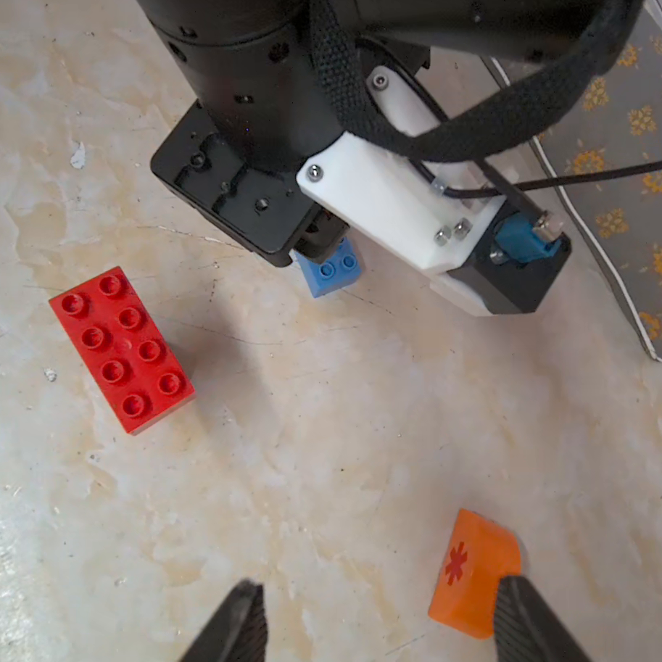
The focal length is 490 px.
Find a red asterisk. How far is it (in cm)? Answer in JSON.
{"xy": [460, 551], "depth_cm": 30.3}
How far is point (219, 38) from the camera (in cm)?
12.9
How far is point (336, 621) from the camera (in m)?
0.289
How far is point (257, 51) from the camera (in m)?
0.132
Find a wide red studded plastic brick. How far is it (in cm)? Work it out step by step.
Location: (102, 315)
Edge pixels: (82, 283), (163, 415)
Apparent size = √((163 − 82)² + (415 − 283)²) = 155 px
Actual size ≈ 6.5 cm
Depth = focal length × actual size ÷ apparent size = 490 × 6.5 ÷ 155 = 20.5 cm
